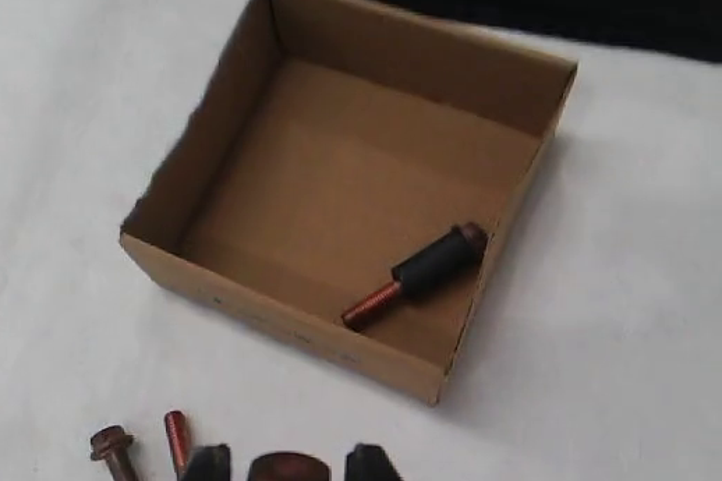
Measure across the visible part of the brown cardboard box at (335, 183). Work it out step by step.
Actual span ~ 15.0 cm
Edge pixels: (270, 334), (409, 14)
Apparent span = sqrt((409 - 270)**2 + (334 - 14)**2) = 349 px
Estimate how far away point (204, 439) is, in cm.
30.1
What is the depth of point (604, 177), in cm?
31.5
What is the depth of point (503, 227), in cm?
27.9
